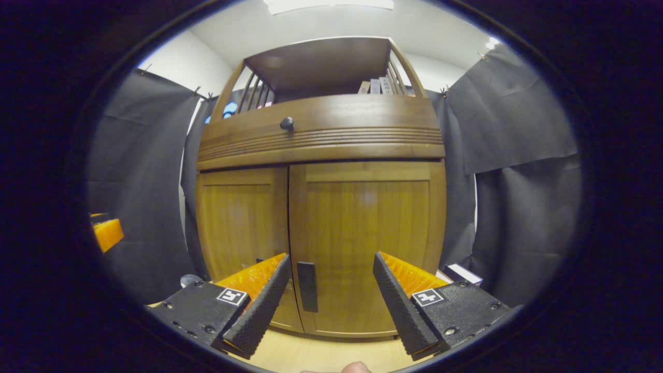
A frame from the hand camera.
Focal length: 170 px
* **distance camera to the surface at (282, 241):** 28 centimetres
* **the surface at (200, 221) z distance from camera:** 31 centimetres
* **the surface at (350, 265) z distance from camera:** 25 centimetres
